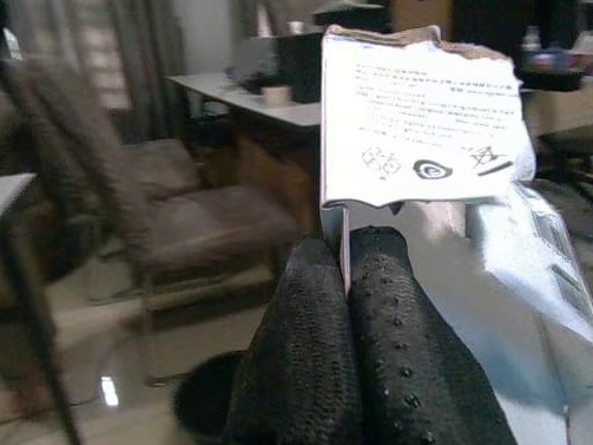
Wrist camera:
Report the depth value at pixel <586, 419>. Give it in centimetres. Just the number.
11.4
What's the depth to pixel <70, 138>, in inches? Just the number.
41.9
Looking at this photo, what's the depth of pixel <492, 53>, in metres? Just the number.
0.137
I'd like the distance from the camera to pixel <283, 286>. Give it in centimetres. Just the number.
8.4
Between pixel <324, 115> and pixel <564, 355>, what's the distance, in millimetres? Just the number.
84
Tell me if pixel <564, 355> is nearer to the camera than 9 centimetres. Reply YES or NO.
NO.
